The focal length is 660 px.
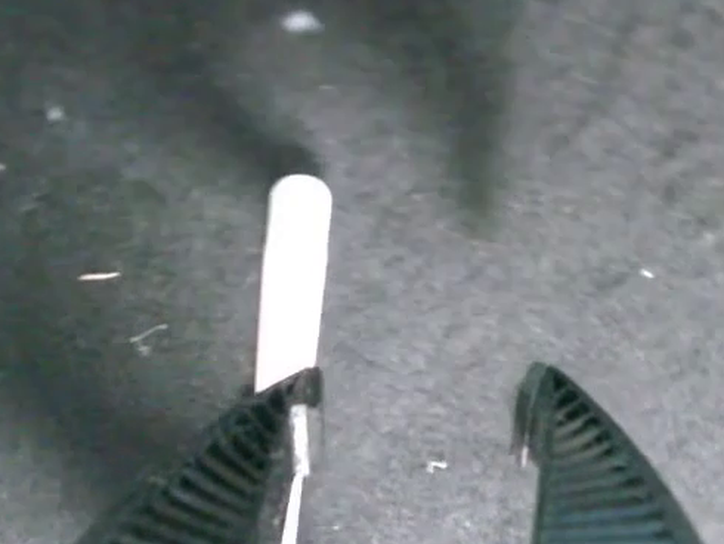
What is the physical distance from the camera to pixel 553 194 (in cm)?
15.1

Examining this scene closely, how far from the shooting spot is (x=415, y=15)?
13.9cm

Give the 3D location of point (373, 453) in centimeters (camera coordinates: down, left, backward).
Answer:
(4.9, -0.3, -17.7)

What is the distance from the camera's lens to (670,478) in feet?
0.583

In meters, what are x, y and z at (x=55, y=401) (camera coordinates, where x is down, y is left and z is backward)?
(0.033, 0.079, -0.174)

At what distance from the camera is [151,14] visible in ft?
0.460

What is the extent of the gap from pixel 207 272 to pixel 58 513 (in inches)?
3.41

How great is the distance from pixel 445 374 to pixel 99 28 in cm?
11.1

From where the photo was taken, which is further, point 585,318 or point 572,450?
point 585,318

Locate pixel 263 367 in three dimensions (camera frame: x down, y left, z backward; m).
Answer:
(0.023, 0.024, -0.164)

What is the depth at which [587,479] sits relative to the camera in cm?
9.5

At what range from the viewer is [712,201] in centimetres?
15.1

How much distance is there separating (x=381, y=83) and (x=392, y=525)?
119 millimetres

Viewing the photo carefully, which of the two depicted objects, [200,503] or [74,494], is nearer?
[200,503]

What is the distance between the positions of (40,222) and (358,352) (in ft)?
0.265

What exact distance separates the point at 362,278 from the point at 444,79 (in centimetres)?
4.9

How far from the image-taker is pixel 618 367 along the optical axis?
166mm

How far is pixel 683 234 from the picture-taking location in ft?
0.505

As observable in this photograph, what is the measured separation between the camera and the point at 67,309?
165 mm

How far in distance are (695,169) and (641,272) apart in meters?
0.026
